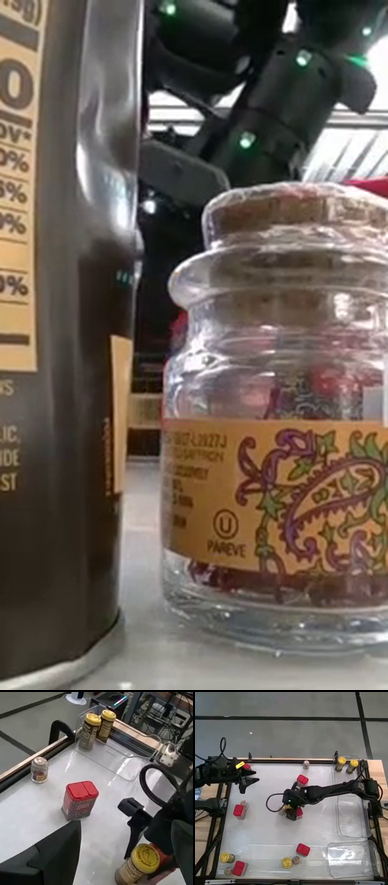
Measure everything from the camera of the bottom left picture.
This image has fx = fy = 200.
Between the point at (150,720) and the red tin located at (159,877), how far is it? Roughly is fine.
102 inches or so.
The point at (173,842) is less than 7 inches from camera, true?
Yes
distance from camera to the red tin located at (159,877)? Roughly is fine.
15 inches, roughly.
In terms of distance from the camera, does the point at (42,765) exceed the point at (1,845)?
Yes
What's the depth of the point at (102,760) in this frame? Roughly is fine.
I'd estimate 26 inches.
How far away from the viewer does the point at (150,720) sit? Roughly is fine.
I'd estimate 104 inches.
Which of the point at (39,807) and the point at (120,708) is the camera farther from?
The point at (120,708) is further away.
